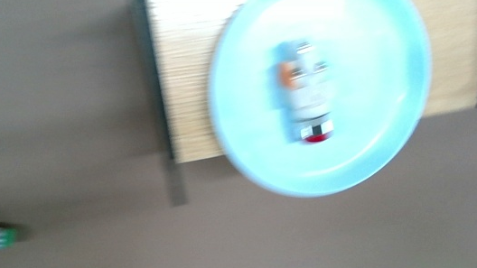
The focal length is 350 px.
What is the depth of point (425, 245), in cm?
57.3
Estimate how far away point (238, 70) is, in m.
0.285
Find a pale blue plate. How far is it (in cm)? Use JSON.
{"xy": [360, 19], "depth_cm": 28.7}
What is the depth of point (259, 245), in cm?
52.7
